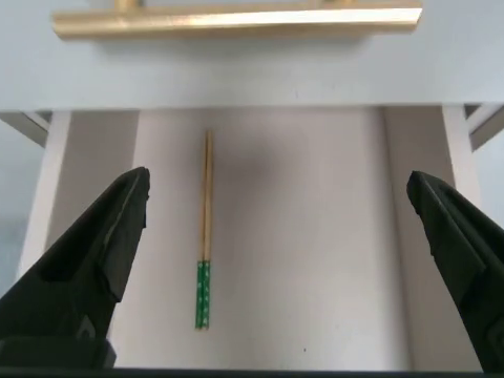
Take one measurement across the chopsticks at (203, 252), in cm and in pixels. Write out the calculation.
Real size ≈ 23.7 cm
Edges: (201, 329), (207, 132)
Apparent size = √((207 − 201)² + (329 − 132)²) = 197 px
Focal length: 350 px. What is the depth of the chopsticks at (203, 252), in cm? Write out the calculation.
Depth = focal length × real size ÷ apparent size = 350 × 23.7 ÷ 197 = 42.1 cm
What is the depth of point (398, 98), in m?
0.26
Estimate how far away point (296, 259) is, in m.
0.39
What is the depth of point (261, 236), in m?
0.40
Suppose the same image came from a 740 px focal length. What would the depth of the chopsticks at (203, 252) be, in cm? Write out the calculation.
Depth = focal length × real size ÷ apparent size = 740 × 23.7 ÷ 197 = 89.0 cm
